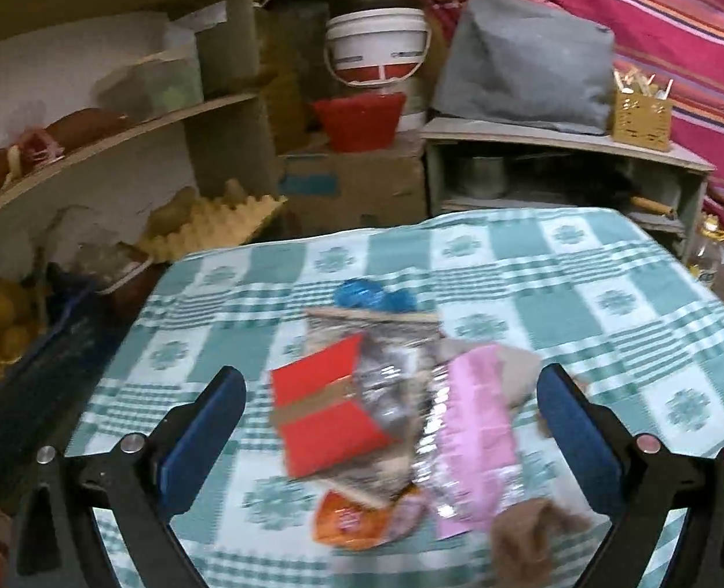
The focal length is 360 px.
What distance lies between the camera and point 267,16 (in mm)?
693

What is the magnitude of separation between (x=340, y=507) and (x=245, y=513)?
0.066 meters

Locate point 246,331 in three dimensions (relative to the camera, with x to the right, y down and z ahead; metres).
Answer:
(-0.119, 0.039, 0.355)

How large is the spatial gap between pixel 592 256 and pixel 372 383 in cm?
35.6

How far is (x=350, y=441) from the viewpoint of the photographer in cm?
17.2

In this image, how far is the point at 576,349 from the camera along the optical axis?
271mm

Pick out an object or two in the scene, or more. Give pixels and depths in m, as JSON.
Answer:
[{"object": "white bucket", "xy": [377, 46], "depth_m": 0.785}, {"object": "table", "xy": [591, 307], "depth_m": 0.309}]

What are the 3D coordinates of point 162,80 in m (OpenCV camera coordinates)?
(-0.373, -0.375, 0.489)

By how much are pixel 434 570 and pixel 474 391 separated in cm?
11.6

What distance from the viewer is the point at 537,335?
0.295 meters

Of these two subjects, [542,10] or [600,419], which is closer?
[600,419]

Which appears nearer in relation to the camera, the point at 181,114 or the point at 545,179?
the point at 181,114

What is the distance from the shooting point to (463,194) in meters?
0.905

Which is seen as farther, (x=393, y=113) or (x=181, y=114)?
(x=393, y=113)

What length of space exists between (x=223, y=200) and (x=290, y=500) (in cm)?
75.3

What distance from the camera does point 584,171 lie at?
851 mm

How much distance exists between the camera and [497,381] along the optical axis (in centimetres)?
22.2

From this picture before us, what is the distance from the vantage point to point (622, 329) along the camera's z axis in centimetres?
27.6
